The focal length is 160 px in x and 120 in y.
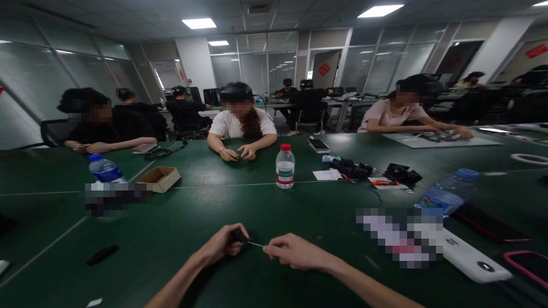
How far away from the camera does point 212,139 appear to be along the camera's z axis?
101.0 centimetres

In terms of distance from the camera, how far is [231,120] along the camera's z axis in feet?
3.660

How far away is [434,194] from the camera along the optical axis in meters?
0.499

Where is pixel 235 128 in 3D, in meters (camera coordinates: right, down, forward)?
(-0.277, -0.237, 1.132)

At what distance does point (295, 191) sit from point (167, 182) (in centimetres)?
50.6

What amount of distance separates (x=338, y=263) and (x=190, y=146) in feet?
3.422

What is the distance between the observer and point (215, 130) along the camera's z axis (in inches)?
42.34

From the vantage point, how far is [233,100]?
915mm

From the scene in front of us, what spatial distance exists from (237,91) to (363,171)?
2.689ft

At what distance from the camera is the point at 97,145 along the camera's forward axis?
99.0cm

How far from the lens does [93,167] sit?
18.40 inches

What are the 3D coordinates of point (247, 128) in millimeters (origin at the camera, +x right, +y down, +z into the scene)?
(-179, -230, 1080)

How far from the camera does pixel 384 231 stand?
1.433ft

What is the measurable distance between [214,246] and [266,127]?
906 mm

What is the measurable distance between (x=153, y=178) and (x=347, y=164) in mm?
874

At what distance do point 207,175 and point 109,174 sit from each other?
13.40 inches

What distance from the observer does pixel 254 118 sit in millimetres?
1055

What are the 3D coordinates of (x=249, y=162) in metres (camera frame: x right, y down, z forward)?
(-0.132, 0.062, 0.845)
